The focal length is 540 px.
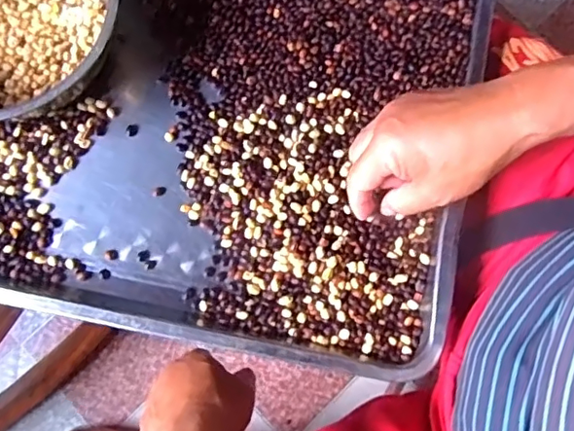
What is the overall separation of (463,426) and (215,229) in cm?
23.2

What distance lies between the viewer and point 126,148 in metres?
0.456

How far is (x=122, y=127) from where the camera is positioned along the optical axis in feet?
1.503

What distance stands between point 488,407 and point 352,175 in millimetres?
180

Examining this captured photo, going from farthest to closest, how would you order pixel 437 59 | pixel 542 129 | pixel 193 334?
pixel 437 59 > pixel 193 334 > pixel 542 129

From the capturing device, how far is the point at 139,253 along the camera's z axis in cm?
43.9

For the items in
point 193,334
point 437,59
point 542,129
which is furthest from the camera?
point 437,59

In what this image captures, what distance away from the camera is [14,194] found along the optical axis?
442 mm

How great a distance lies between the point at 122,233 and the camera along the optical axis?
1.458 feet

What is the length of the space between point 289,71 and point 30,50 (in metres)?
0.215

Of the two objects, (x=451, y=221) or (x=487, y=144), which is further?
(x=451, y=221)

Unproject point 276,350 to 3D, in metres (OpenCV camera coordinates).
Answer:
(-0.007, 0.101, 0.412)

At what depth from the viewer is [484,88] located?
365 millimetres

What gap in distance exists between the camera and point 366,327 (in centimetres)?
42.4

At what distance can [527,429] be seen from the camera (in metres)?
0.329

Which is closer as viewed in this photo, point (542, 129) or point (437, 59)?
point (542, 129)

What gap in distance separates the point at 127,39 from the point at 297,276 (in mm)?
256

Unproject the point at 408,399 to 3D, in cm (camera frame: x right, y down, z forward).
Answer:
(10.7, 16.1, 48.1)

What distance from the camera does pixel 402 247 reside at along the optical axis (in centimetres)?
44.0

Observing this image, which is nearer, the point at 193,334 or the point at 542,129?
the point at 542,129

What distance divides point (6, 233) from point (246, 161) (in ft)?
0.647

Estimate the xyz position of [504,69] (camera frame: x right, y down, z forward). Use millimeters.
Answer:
(194, -130, 476)

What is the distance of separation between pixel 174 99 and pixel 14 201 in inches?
6.03
